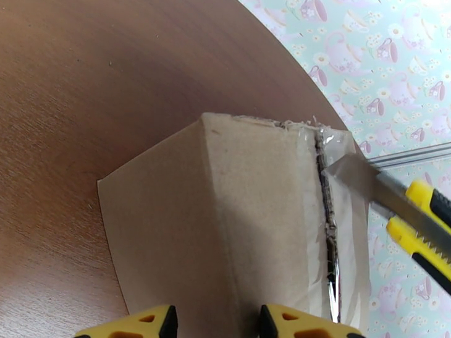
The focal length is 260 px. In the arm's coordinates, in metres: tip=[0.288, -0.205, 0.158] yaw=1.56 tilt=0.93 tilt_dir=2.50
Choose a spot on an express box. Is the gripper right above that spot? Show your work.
Express box: at (258, 223)
Spot straight below the gripper: (226, 310)
Error right in the image ≈ 0.006 m
Error up in the image ≈ 0.034 m
Image right, in the arm's axes = (cos(yaw), sin(yaw)) = (cos(1.56), sin(1.56)) = (0.011, 1.000)
Image up, in the arm's axes = (-sin(yaw), cos(yaw)) = (-1.000, 0.011)
Move = error right × image right + error up × image up = 0.006 × (0.011, 1.000) + 0.034 × (-1.000, 0.011) = (-0.034, 0.006) m
New position = tip + move = (0.288, -0.205) + (-0.034, 0.006) = (0.254, -0.199) m
Length of the move = √((-0.034)² + 0.006²) = 0.035 m
Lined up (within 0.02 m)? 0.035 ≥ 0.02, so no
